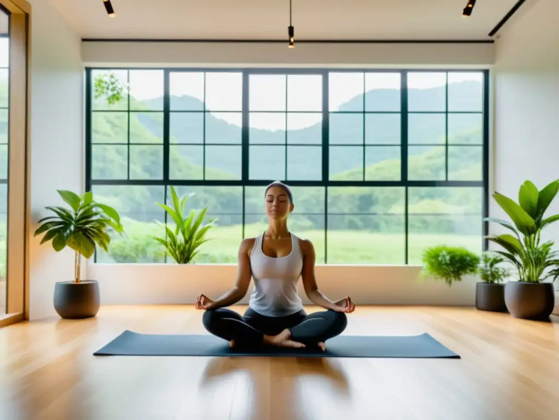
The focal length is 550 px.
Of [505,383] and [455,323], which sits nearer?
[505,383]

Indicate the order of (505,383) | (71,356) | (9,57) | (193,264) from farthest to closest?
1. (193,264)
2. (9,57)
3. (71,356)
4. (505,383)

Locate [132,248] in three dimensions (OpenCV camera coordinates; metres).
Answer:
(-2.29, 0.60, 8.54)

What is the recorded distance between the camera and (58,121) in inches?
214

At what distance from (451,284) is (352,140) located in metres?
1.98

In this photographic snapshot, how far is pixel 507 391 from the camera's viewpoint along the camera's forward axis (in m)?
2.62

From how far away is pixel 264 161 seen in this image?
21.0 ft

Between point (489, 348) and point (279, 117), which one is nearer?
point (489, 348)

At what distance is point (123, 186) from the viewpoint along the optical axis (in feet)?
20.8

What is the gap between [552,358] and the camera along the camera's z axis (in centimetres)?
337

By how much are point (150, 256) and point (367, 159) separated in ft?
17.6

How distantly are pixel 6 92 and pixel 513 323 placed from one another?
15.6 ft

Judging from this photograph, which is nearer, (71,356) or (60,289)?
(71,356)

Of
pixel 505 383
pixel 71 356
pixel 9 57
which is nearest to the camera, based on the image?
pixel 505 383

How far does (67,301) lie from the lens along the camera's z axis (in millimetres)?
4824

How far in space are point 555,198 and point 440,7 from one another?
6.92 feet

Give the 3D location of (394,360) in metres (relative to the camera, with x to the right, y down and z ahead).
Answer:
(0.69, 0.90, 3.29)

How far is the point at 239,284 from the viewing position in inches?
140

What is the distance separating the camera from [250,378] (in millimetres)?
2795

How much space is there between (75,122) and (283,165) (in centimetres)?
234

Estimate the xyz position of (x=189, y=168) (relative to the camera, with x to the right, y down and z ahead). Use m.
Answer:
(-1.10, -0.51, 6.64)

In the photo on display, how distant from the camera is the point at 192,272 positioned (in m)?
5.96

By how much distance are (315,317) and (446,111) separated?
3.87 meters
